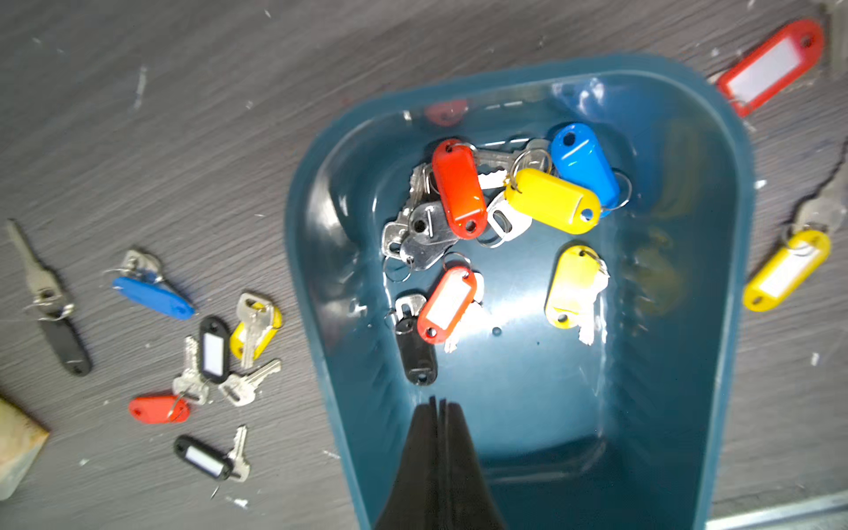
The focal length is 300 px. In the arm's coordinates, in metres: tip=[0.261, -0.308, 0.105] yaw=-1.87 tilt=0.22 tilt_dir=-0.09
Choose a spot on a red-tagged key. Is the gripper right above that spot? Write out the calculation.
Red-tagged key: pixel (455, 166)
Spot straight below the gripper: (436, 316)
Offset right in the picture ≈ 0.009 m
Offset up in the picture ≈ 0.076 m
Picture right, in the arm's axes = (cos(yaw), sin(yaw)) = (cos(-1.87), sin(-1.87)) = (-0.295, -0.956)
Picture up, in the arm's axes = (-sin(yaw), cos(yaw)) = (0.956, -0.295)
Move = offset right × picture right + offset up × picture up = 0.009 × (-0.295, -0.956) + 0.076 × (0.956, -0.295) = (0.070, -0.031) m
Goal = tip + move = (0.261, -0.308) + (0.070, -0.031) = (0.331, -0.339) m
Length of the move = √(0.070² + (-0.031)²) = 0.077 m
Lined up (within 0.02 m)? 0.077 ≥ 0.02, so no
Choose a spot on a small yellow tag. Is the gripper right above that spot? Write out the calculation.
Small yellow tag: pixel (766, 288)
Spot straight below the gripper: (436, 316)
Offset right in the picture ≈ 0.181 m
Offset up in the picture ≈ 0.016 m
Picture right, in the arm's axes = (cos(yaw), sin(yaw)) = (cos(-1.87), sin(-1.87)) = (-0.295, -0.956)
Picture up, in the arm's axes = (-sin(yaw), cos(yaw)) = (0.956, -0.295)
Move = offset right × picture right + offset up × picture up = 0.181 × (-0.295, -0.956) + 0.016 × (0.956, -0.295) = (-0.038, -0.178) m
Goal = tip + move = (0.261, -0.308) + (-0.038, -0.178) = (0.223, -0.486) m
Length of the move = √((-0.038)² + (-0.178)²) = 0.182 m
Lined up (within 0.02 m)? 0.182 ≥ 0.02, so no
